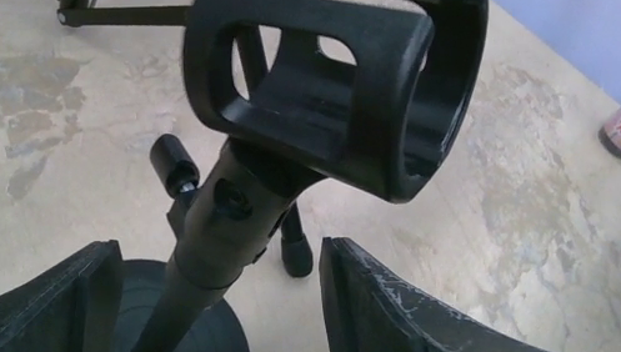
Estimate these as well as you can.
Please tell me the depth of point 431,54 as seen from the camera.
4.2 in
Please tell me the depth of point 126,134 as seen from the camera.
13.3 in
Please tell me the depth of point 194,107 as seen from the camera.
4.0 in
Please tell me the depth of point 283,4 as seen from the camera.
3.5 in
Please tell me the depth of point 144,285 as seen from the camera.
10.8 in
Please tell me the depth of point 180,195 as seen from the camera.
6.3 in
